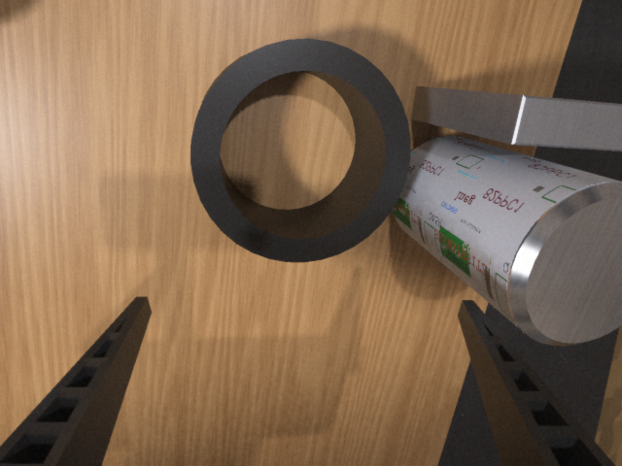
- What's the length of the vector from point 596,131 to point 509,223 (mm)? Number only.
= 54
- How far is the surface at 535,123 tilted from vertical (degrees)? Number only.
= 90
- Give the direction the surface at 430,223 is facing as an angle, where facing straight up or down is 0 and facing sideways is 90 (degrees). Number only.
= 90
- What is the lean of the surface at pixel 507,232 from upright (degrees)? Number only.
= 0
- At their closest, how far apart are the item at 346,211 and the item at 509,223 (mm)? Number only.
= 14
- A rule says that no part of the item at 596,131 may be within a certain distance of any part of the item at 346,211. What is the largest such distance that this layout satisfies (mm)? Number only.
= 21
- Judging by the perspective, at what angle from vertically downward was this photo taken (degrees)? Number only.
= 24
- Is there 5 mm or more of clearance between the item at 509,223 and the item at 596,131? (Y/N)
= Y
